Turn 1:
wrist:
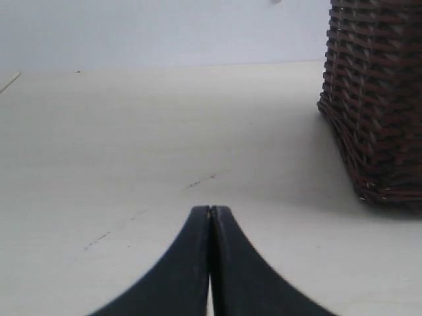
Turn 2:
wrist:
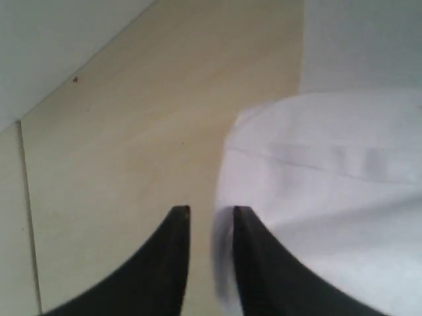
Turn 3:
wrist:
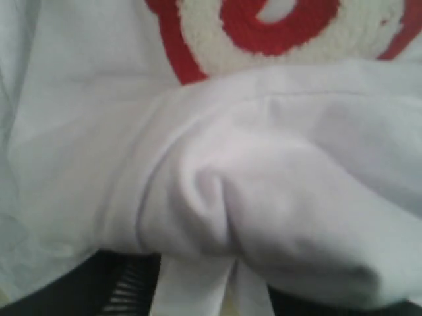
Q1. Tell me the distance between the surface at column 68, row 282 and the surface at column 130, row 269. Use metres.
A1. ~0.019 m

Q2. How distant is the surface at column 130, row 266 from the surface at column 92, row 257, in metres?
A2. ~0.011 m

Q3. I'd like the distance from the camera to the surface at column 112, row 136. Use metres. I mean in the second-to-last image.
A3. ~0.310 m

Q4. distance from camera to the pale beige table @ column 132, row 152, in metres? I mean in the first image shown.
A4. ~0.430 m

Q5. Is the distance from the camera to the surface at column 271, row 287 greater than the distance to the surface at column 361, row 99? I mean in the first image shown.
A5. No

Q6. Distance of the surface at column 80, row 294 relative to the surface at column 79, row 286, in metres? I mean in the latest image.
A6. ~0.004 m

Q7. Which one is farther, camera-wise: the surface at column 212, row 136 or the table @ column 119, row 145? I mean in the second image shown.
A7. The table @ column 119, row 145

